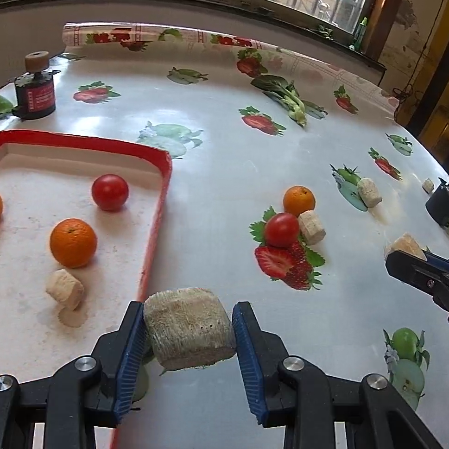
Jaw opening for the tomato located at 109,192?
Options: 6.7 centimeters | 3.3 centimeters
3.3 centimeters
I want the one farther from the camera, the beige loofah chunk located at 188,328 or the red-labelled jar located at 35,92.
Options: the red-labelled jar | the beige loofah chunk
the red-labelled jar
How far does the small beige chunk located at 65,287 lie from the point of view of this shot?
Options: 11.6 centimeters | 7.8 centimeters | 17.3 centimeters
17.3 centimeters
